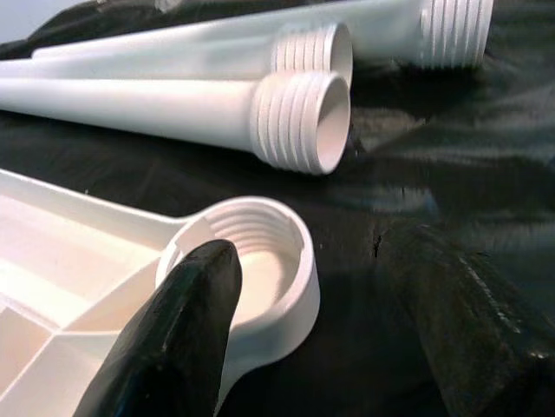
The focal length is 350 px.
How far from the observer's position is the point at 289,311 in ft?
0.339

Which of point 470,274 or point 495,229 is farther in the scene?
point 495,229

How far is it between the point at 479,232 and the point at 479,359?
86mm

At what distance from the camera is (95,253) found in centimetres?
18.4

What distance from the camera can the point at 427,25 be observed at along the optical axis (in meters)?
0.178

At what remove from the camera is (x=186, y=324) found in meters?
0.064

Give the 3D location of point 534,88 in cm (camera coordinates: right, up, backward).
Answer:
(12.8, 6.1, -17.6)

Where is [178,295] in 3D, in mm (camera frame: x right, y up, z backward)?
(-20, -17, -69)

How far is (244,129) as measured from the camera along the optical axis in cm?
17.1

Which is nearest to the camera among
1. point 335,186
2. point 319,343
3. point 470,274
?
point 470,274

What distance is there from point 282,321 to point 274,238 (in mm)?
44

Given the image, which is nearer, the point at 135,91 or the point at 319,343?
the point at 319,343

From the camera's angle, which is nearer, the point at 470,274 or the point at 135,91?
the point at 470,274

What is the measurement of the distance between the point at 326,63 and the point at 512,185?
9.8 cm

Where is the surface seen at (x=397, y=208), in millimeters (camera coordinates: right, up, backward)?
(51, 0, -152)

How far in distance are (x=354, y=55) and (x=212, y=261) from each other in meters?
0.173

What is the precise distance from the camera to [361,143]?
0.593 ft

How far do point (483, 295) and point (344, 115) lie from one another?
0.126 metres

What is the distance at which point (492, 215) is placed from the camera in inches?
5.43

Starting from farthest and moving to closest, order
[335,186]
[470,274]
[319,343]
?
[335,186]
[319,343]
[470,274]

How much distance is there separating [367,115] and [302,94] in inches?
2.30

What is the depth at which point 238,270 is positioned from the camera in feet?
0.324

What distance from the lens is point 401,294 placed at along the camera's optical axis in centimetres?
9.0
